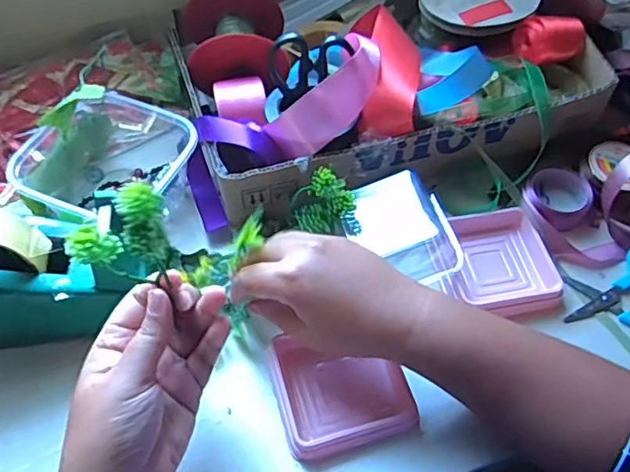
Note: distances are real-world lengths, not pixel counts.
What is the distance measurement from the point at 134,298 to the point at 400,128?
245 mm

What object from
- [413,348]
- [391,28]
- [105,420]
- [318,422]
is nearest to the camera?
[105,420]

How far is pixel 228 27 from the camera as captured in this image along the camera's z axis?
1.750ft

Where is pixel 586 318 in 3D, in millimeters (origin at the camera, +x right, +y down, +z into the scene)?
(220, 67, 431)

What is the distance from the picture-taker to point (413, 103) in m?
0.452

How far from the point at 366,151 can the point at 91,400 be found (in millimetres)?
274

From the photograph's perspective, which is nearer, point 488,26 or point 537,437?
point 537,437

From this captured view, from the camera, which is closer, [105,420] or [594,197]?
[105,420]

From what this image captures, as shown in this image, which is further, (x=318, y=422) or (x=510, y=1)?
(x=510, y=1)

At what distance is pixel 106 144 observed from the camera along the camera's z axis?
530 mm

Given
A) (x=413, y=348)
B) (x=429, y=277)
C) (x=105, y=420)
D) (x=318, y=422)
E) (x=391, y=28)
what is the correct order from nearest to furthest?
1. (x=105, y=420)
2. (x=413, y=348)
3. (x=318, y=422)
4. (x=429, y=277)
5. (x=391, y=28)

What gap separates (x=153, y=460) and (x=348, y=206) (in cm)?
21.6

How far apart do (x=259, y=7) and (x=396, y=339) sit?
0.357 meters

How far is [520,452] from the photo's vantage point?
34.7cm

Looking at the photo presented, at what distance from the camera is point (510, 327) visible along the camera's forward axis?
0.339 meters

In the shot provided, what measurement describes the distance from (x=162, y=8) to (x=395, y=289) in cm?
41.3

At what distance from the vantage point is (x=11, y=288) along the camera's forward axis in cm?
37.0

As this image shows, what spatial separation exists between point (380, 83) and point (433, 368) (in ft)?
0.806

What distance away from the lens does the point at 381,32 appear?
49.5 cm

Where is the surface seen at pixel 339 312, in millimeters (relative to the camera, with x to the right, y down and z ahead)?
(16, 48, 340)

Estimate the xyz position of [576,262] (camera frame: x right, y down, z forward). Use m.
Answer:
(0.220, 0.023, 0.454)

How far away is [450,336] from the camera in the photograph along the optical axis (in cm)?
33.1

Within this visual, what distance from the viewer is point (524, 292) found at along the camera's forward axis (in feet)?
1.440
